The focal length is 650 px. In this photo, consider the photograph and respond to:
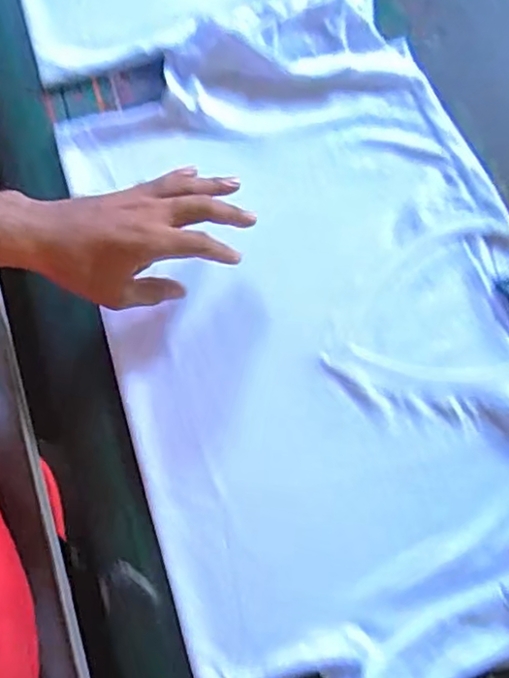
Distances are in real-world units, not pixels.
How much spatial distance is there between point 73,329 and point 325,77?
0.334m

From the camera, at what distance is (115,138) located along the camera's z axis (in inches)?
24.16

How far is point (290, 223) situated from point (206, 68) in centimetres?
16.7

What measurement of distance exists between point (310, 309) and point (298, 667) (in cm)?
29.7

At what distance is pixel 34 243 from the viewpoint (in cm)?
46.5

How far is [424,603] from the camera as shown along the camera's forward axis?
0.521m

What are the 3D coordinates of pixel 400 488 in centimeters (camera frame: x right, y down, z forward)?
(12.1, 12.7, 55.2)

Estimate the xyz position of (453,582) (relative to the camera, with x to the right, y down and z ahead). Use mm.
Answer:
(158, 197, 527)

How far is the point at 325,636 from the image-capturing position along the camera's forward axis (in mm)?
506

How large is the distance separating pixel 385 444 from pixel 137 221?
0.277 m

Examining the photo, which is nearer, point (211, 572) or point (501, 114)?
point (211, 572)

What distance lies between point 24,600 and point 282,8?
0.567 m

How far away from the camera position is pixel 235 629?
0.508 metres

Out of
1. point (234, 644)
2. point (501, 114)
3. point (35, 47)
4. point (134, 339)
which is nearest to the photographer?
point (234, 644)

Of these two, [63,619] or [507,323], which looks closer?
[63,619]

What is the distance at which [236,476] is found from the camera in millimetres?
547

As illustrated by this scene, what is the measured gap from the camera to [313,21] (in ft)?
2.142

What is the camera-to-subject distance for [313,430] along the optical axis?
1.851 feet

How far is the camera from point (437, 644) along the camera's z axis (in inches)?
20.09

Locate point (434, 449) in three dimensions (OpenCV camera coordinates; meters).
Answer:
(0.150, 0.096, 0.563)

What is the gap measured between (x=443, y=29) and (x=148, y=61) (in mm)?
301

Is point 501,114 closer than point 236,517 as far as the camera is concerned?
No

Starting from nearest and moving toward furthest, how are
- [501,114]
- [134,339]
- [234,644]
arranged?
[234,644] → [134,339] → [501,114]
